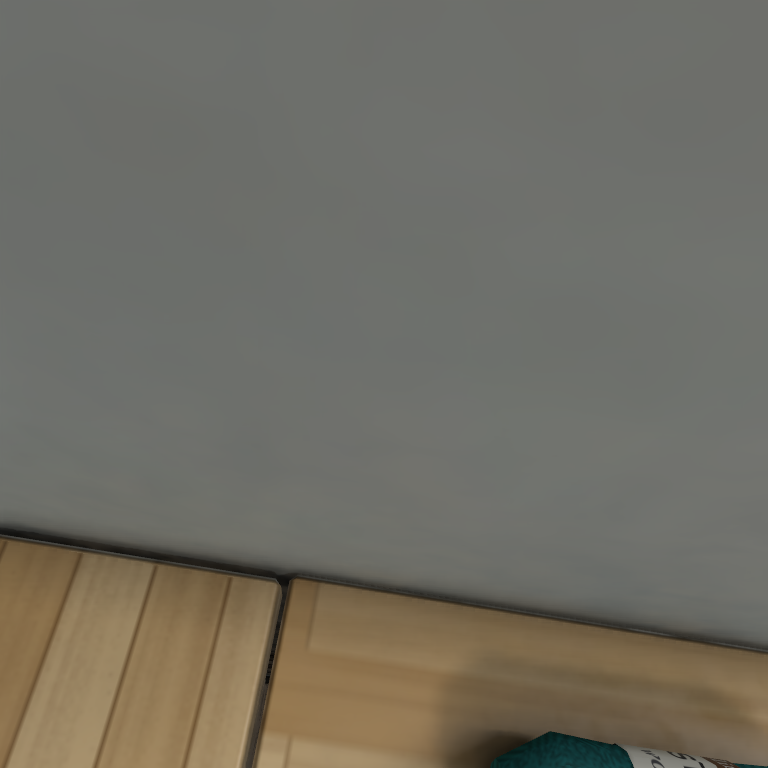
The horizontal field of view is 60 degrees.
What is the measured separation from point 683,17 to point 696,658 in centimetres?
38.1

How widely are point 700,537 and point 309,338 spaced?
17.2 centimetres

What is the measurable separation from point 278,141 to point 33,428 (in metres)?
0.177

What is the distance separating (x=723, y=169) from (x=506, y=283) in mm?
44

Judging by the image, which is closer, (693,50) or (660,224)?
(693,50)

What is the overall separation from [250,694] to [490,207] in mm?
310

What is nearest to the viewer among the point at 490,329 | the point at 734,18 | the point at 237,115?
the point at 734,18

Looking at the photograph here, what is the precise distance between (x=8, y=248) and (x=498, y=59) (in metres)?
0.114

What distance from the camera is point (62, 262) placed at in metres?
0.149

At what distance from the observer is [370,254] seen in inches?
5.21

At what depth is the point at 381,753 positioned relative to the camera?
0.337 metres

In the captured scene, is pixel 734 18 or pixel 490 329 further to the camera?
pixel 490 329

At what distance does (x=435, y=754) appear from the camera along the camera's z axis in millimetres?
339

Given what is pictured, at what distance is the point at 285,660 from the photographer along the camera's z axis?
1.160 feet

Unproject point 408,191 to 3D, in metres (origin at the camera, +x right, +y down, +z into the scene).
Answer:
(0.004, -0.034, 0.117)

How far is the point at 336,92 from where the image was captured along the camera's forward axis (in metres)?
0.101

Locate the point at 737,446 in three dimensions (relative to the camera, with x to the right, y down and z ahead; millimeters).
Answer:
(96, 17, 181)

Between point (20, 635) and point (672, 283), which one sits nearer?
point (672, 283)

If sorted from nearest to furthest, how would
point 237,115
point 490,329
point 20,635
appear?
point 237,115, point 490,329, point 20,635

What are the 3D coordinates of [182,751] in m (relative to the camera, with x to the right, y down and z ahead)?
(-0.100, 0.182, 0.329)

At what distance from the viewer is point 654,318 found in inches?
5.43

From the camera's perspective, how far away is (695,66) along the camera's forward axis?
0.295ft

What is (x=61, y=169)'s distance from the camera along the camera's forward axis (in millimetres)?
123
